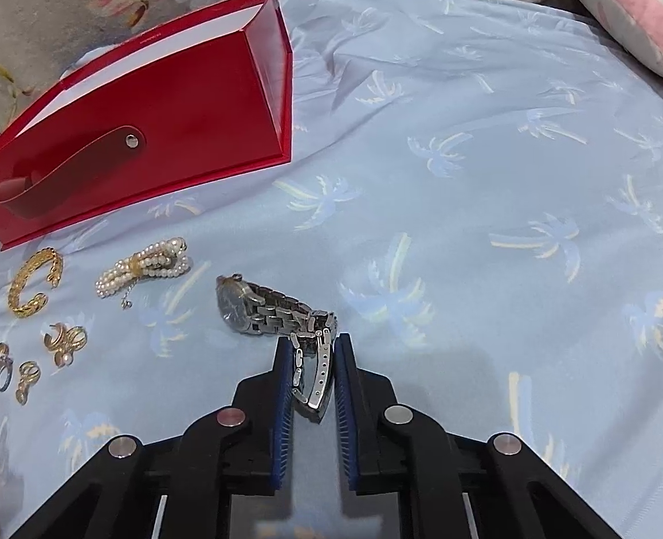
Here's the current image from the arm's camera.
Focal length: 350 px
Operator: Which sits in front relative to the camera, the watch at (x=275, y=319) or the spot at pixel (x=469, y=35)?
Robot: The watch at (x=275, y=319)
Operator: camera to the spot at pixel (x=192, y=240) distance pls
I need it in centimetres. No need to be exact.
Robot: 19 centimetres
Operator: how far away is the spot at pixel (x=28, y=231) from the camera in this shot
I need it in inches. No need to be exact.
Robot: 10 inches
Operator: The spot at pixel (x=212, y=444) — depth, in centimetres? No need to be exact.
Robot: 7 centimetres
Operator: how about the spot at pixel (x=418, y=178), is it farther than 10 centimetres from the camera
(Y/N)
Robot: Y
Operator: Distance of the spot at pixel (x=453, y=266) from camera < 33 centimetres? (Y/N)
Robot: Y
